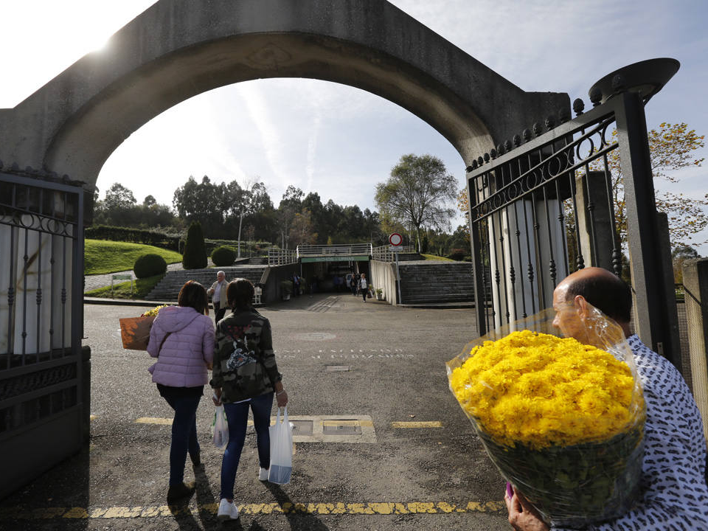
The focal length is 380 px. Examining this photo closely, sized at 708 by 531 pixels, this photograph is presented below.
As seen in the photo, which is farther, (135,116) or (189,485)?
(135,116)

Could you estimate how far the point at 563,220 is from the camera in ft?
10.0

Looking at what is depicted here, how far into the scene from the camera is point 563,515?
1.20m

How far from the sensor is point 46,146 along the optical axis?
13.3 ft

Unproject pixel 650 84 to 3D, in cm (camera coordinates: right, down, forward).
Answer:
(167, -102, 217)

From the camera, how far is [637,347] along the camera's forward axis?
1.40 m

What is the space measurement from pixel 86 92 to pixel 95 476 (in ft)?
12.8

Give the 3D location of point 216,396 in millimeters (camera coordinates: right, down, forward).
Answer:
(-1144, 1088, 3113)

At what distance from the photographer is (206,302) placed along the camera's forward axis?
3426 millimetres

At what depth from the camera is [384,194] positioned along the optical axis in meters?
52.1

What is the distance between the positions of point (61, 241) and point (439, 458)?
447cm

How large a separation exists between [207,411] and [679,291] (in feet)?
74.1

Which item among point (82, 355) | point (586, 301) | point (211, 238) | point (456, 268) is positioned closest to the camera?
point (586, 301)

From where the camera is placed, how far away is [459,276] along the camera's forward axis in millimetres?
22455

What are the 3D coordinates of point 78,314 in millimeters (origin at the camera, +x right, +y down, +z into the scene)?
(-2865, 512, 3867)

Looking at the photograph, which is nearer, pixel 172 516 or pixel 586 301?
pixel 586 301

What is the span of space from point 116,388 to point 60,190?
3384 mm

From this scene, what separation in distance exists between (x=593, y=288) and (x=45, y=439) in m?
4.46

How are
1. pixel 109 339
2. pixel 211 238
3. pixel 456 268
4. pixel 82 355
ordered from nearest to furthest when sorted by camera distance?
1. pixel 82 355
2. pixel 109 339
3. pixel 456 268
4. pixel 211 238

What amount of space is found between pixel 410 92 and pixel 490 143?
1.13 m

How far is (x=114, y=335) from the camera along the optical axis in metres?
10.3

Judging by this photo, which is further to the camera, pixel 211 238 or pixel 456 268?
pixel 211 238

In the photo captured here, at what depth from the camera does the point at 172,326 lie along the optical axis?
10.2ft
